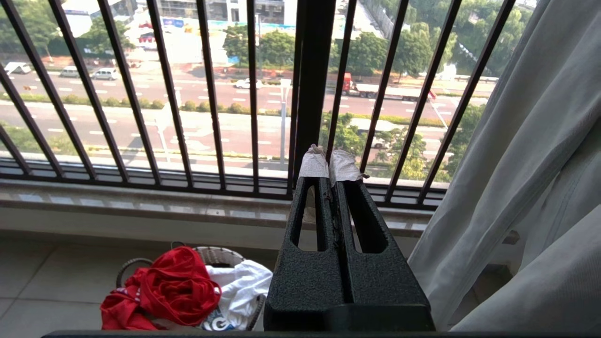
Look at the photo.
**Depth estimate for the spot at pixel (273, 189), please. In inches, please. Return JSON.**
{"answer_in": 47.2}

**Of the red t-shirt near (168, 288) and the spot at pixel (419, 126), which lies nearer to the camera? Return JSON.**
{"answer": "red t-shirt near (168, 288)"}

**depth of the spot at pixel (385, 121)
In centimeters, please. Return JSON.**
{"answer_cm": 100.8}

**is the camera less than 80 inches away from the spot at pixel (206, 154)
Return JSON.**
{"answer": true}

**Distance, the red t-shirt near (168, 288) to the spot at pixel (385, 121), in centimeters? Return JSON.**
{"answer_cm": 81.9}

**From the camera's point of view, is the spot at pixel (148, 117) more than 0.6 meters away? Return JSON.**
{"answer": true}

